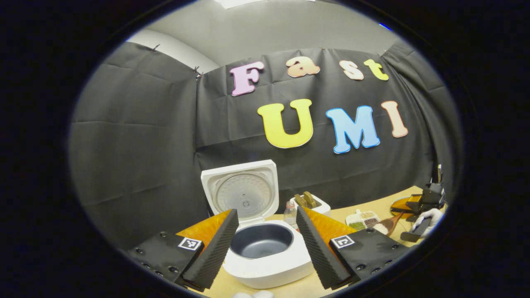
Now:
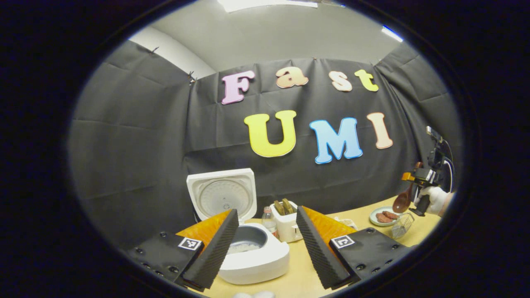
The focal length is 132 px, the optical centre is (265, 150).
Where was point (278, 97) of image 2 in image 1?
[291, 86]
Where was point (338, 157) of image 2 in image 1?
[356, 146]
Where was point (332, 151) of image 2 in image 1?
[350, 140]
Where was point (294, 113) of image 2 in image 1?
[309, 102]
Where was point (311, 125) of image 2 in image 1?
[327, 113]
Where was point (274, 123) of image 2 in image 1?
[289, 113]
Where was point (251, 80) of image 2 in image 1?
[261, 71]
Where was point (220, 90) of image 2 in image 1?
[229, 83]
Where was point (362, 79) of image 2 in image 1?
[372, 68]
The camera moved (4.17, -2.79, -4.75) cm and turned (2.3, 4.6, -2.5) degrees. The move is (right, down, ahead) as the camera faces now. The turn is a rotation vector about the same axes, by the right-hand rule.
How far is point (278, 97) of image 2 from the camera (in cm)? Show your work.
Same point in image 1: (291, 86)
Lens distortion: too large to triangulate
Estimated depth ~ 92.3 cm
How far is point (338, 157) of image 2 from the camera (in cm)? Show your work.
Same point in image 1: (356, 146)
Lens distortion: too large to triangulate
Estimated depth ~ 80.8 cm
